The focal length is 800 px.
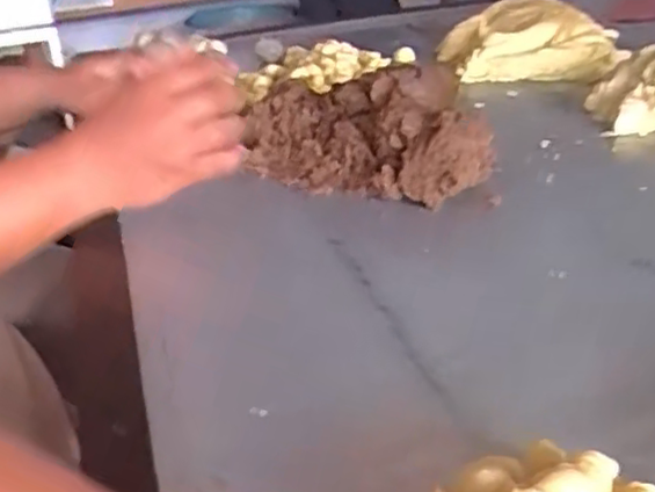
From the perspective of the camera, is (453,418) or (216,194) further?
(216,194)

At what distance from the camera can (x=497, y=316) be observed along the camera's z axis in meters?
0.492

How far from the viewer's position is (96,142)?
22.78 inches

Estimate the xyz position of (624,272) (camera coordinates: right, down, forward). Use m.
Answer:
(0.194, 0.017, 0.524)

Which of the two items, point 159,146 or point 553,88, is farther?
point 553,88

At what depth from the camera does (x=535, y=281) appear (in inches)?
20.43

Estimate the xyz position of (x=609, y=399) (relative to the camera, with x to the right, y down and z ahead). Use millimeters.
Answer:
(144, 79, 412)

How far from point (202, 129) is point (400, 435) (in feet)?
0.976

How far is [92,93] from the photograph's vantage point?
2.828 ft

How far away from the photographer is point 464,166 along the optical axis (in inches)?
24.83

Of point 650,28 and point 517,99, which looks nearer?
point 517,99

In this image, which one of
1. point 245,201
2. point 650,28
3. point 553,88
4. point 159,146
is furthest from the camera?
point 650,28

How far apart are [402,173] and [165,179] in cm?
18.6

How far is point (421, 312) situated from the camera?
1.637ft

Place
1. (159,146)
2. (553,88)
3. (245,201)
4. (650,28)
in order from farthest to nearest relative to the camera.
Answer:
1. (650,28)
2. (553,88)
3. (245,201)
4. (159,146)

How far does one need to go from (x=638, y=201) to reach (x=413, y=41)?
0.589m

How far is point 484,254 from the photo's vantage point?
0.556 m

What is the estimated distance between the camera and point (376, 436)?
1.343ft

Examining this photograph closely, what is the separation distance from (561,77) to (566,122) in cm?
12.3

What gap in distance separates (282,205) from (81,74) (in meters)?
0.334

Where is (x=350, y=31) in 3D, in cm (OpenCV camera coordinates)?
(3.4, -31.6, 118.7)

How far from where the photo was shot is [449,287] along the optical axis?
513 mm

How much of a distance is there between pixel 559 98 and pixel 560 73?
0.058m
